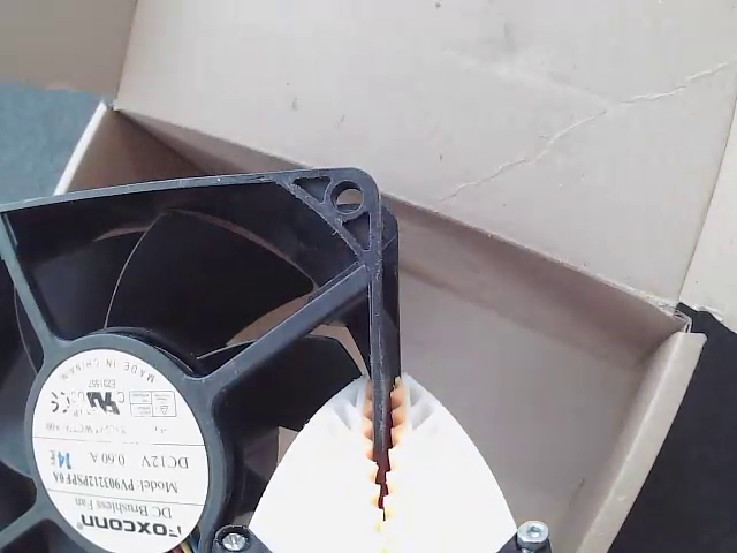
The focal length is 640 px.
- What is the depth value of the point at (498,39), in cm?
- 12.5cm
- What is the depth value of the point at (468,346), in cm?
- 21.8cm
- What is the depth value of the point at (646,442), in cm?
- 11.3cm
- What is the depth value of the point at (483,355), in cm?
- 21.6cm
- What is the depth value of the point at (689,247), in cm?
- 11.5cm
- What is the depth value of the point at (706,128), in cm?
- 10.8cm
